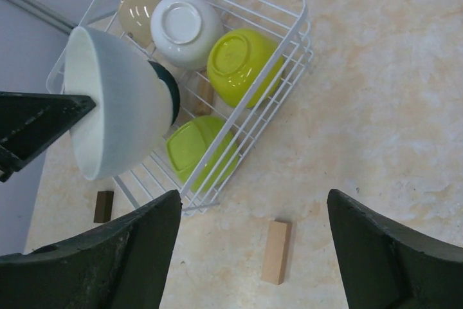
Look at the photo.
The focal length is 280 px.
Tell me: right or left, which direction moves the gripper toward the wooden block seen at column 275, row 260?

right

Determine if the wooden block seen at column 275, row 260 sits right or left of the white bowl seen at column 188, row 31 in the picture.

right

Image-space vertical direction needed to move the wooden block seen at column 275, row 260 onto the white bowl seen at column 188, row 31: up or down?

up

